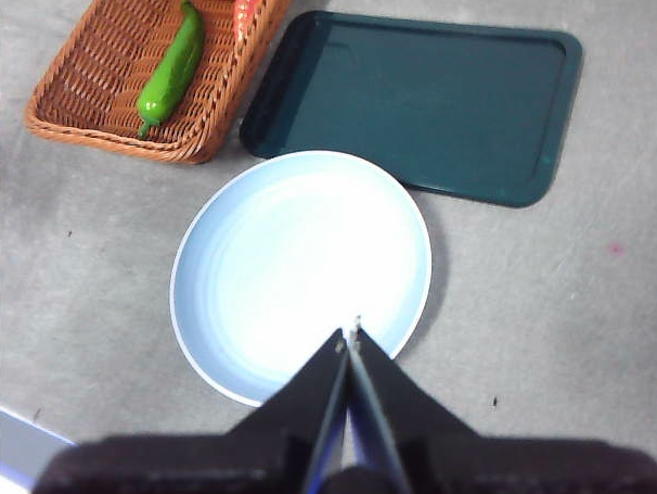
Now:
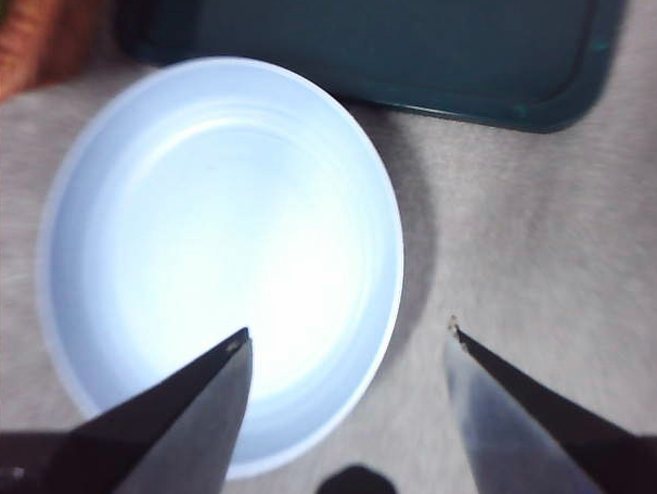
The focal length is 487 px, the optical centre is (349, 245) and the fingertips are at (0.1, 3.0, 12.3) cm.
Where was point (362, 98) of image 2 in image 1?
[404, 181]
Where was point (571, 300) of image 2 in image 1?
[535, 303]
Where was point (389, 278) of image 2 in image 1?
[420, 280]
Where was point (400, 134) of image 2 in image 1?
[427, 204]
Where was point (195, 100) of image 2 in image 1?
[294, 175]
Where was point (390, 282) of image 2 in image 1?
[421, 284]
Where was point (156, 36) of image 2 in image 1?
[269, 139]
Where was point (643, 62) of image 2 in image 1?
[574, 171]
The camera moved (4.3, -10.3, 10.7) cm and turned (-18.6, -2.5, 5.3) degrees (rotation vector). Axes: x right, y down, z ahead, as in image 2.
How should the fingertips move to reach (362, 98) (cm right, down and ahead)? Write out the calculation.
In image 1: (404, 181)
Lens distortion: small
With the camera's turn undone = (404, 181) rotated by (18.6, 2.5, -5.3) degrees = (418, -1)
Parallax in y = -1 − 98 = -99 px
Pixels from centre = -1 − 245 = -246 px
Depth = (focal length × move down − pixels from centre × move ahead) / parallax = (487 × (-10.3) − (-246) × 10.7) / (-99) = (-5016.1 − (-2632.2)) / (-99) = -2383.9 / (-99) = 24.1 cm
Right of the camera = (x − centre x) × depth / focal length = (362 − 349) × 24.1 / 487 = 0.6 cm
Down from the camera = (y − centre y) × depth / focal length = (98 − 245) × 24.1 / 487 = -7.3 cm
From the fingertips = (right, down, depth) − fingertips = (0.6, -7.3, 24.1) − (0.1, 3.0, 12.3) = (0.5, -10.3, 11.8) cm
Between the fingers? no
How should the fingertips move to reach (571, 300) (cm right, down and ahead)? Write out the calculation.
In image 1: (535, 303)
Lens distortion: small
With the camera's turn undone = (535, 303) rotated by (18.6, 2.5, -5.3) degrees = (561, 124)
Parallax in y = 124 − 300 = -176 px
Pixels from centre = 124 − 245 = -121 px
Depth = (focal length × move down − pixels from centre × move ahead) / parallax = (487 × (-10.3) − (-121) × 10.7) / (-176) = (-5016.1 − (-1294.7)) / (-176) = -3721.4 / (-176) = 21.1 cm
Right of the camera = (x − centre x) × depth / focal length = (571 − 349) × 21.1 / 487 = 9.6 cm
Down from the camera = (y − centre y) × depth / focal length = (300 − 245) × 21.1 / 487 = 2.4 cm
From the fingertips = (right, down, depth) − fingertips = (9.6, 2.4, 21.1) − (0.1, 3.0, 12.3) = (9.5, -0.6, 8.8) cm
Between the fingers? no
